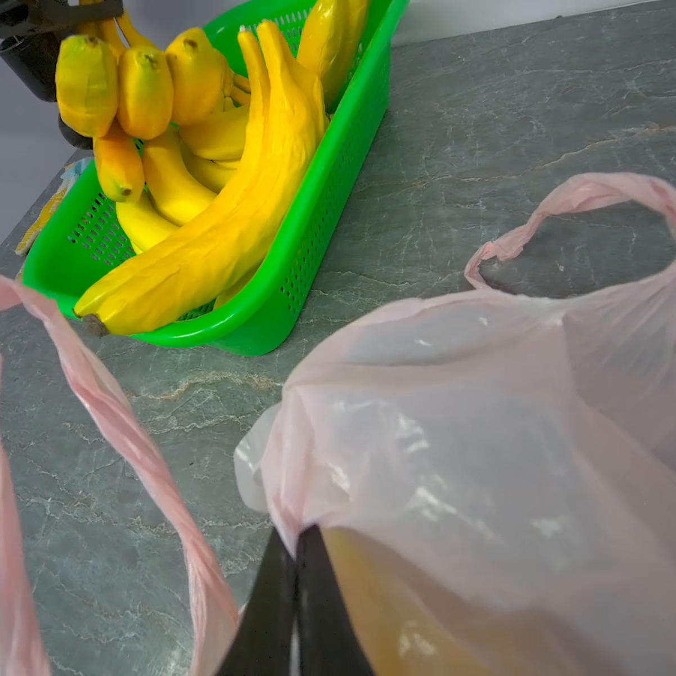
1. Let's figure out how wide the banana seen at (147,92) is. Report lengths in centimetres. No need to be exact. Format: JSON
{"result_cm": 4}
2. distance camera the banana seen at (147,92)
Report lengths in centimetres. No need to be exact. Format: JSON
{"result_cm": 28}
